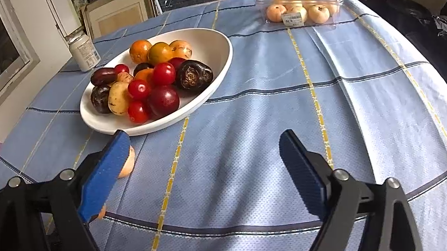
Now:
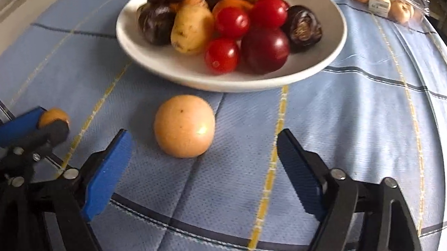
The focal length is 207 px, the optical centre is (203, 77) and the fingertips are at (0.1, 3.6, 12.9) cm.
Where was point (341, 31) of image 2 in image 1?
[223, 68]
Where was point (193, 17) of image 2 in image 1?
[116, 92]
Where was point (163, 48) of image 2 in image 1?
[110, 114]
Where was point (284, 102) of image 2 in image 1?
[183, 133]
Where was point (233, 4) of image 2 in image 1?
[139, 76]
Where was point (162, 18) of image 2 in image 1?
[103, 95]
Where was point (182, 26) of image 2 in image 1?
[111, 99]
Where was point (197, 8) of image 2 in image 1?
[119, 84]
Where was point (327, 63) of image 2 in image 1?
[205, 98]
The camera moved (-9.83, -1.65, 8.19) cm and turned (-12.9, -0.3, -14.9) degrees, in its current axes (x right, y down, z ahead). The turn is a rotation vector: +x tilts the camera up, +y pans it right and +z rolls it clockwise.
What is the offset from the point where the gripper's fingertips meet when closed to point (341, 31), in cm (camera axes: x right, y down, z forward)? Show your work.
In image 1: (223, 68)
Lens distortion: too large to triangulate
Depth ≈ 16.4 cm
Right of the camera ≈ 13.3 cm
Down from the camera ≈ -4.4 cm
Offset = (right, down, depth) - fingertips = (13.3, -4.4, 16.4) - (0.1, 3.6, 12.9) = (13.2, -8.0, 3.5) cm
Would the fingertips close on that exact spot? no
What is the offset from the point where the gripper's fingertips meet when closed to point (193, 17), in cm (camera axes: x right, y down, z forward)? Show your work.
In image 1: (116, 92)
Lens distortion: too large to triangulate
Depth ≈ 17.2 cm
Right of the camera = (x - centre x) * depth / focal length = (193 - 203) * 17.2 / 207 = -0.8 cm
Down from the camera = (y - centre y) * depth / focal length = (17 - 77) * 17.2 / 207 = -5.0 cm
Offset = (right, down, depth) - fingertips = (-0.8, -5.0, 17.2) - (0.1, 3.6, 12.9) = (-0.9, -8.6, 4.3) cm
Would the fingertips close on that exact spot? no
